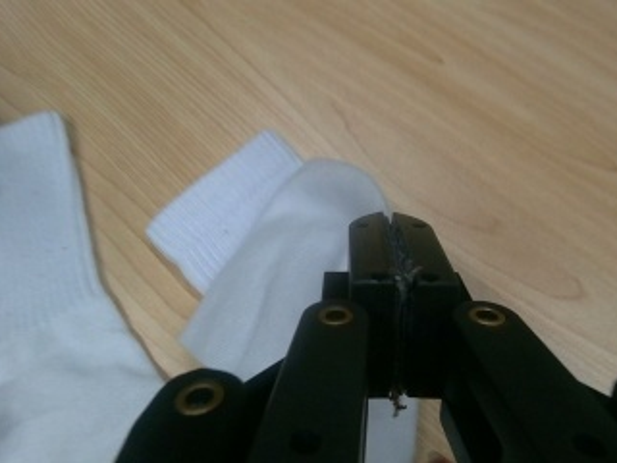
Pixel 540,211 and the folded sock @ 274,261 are 117 millimeters apart.
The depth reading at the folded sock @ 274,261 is 169 millimeters.
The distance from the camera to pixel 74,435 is 150 millimeters.
